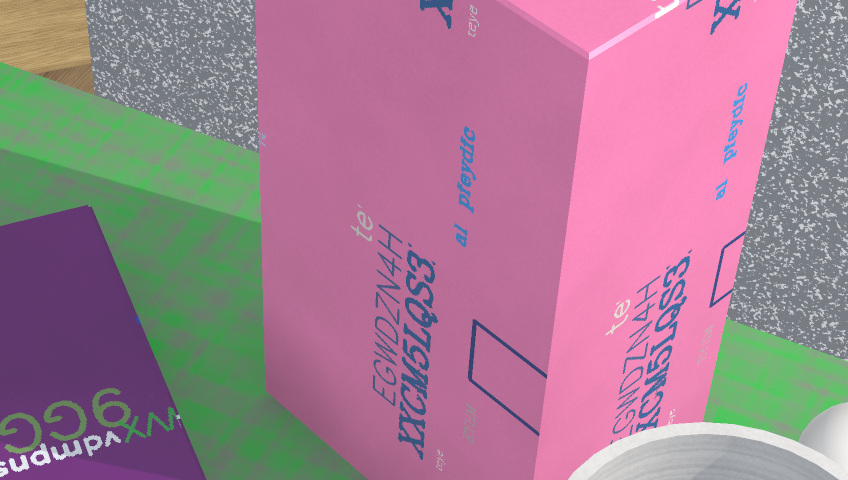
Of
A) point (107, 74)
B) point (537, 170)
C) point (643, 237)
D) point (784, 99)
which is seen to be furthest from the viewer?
point (107, 74)

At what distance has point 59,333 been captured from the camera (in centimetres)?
47.4

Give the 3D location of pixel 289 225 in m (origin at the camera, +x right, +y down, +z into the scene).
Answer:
(-0.032, -0.003, 0.440)

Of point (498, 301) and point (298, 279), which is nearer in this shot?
point (498, 301)

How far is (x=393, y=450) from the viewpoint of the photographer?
455 mm

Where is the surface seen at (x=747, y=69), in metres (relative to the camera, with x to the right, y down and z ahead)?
(0.065, -0.034, 0.378)

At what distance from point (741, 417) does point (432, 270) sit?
5.09 inches

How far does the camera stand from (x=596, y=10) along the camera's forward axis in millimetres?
339

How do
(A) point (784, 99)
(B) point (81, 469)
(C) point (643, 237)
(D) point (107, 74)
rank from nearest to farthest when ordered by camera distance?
(C) point (643, 237), (B) point (81, 469), (A) point (784, 99), (D) point (107, 74)

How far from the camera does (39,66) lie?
2009 millimetres

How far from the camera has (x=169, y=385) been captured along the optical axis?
0.494m

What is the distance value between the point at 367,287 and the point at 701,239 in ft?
0.251

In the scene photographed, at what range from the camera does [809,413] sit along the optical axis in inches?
19.53

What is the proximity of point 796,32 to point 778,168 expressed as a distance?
5.6cm

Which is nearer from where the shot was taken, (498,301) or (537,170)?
(537,170)

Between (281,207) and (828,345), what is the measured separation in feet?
0.966

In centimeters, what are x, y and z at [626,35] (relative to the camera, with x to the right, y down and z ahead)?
(3.6, -3.7, 33.5)

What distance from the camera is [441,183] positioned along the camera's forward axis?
0.384 m

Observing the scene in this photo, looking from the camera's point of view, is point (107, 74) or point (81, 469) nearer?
point (81, 469)

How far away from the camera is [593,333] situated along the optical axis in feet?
1.292

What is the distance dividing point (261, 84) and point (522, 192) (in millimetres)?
82

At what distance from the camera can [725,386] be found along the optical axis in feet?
1.646

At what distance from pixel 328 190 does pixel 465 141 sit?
5.8 cm
